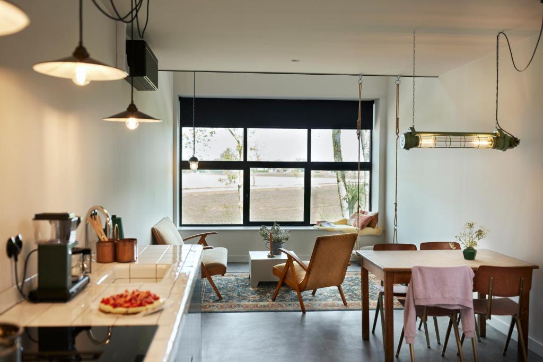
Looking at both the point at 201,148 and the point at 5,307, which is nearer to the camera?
the point at 5,307

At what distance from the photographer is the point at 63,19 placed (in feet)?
8.70

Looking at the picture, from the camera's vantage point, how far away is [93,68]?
180cm

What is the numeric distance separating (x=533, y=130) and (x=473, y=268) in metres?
1.40

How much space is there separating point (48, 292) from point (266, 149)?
607cm

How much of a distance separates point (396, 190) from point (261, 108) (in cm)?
268

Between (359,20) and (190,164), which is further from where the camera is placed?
(190,164)

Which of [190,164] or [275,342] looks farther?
[190,164]

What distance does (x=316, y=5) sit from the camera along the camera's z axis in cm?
339

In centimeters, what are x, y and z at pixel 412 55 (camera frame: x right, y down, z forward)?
(150, -134, 490)

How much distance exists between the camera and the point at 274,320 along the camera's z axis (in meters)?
4.79

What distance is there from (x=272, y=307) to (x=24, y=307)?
11.4 feet

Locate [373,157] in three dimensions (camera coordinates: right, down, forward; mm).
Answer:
(1801, -423, 8141)

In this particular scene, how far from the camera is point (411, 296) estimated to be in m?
3.55

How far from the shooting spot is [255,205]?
26.4 feet

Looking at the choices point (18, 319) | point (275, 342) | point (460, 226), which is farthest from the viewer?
point (460, 226)

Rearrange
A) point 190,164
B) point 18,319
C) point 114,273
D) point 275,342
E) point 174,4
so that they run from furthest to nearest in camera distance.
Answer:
point 190,164
point 275,342
point 174,4
point 114,273
point 18,319

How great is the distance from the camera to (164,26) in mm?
3951

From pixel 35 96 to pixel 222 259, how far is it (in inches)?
147

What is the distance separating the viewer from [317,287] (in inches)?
202

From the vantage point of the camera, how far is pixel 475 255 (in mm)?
4133

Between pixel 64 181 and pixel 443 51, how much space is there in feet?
12.6

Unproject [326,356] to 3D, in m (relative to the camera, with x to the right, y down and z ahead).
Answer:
(0.47, 1.48, 3.86)
